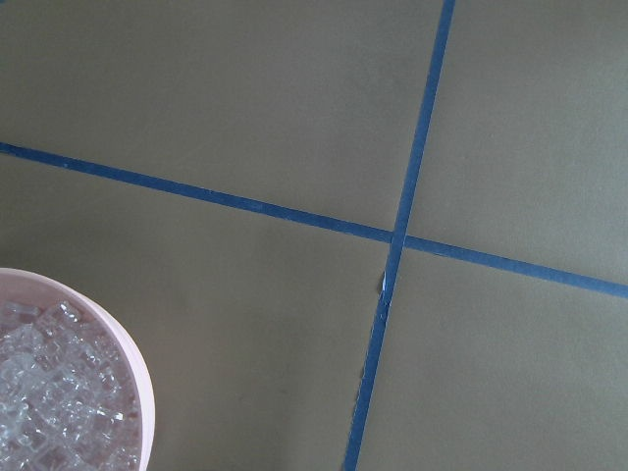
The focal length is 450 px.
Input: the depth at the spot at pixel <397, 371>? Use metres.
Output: 0.36
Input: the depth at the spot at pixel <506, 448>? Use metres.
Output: 0.35
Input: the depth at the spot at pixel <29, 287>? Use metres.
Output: 0.30
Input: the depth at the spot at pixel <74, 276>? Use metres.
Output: 0.37
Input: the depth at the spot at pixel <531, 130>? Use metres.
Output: 0.39
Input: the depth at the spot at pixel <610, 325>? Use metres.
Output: 0.36
